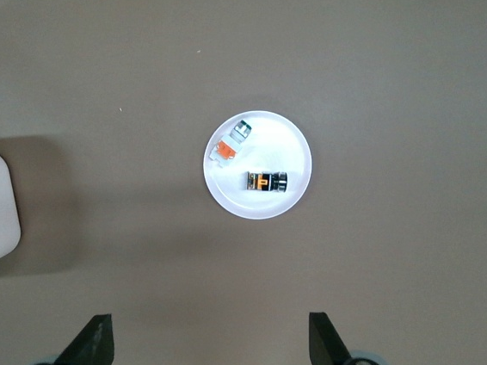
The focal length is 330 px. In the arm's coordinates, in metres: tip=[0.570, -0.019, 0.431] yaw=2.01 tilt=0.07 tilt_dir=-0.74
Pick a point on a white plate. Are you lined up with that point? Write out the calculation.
White plate: pixel (275, 147)
Where the gripper would land: (239, 197)
Offset right in the image ≈ 0.065 m
Offset up in the image ≈ 0.087 m
Image right, in the arm's axes = (cos(yaw), sin(yaw)) = (cos(2.01), sin(2.01)) = (-0.425, 0.905)
Image up, in the arm's axes = (-sin(yaw), cos(yaw)) = (-0.905, -0.425)
Move = offset right × image right + offset up × image up = 0.065 × (-0.425, 0.905) + 0.087 × (-0.905, -0.425) = (-0.106, 0.022) m
Goal = tip + move = (0.570, -0.019) + (-0.106, 0.022) = (0.464, 0.003) m
Length of the move = √((-0.106)² + 0.022²) = 0.108 m
Lined up (within 0.02 m)? 0.108 ≥ 0.02, so no
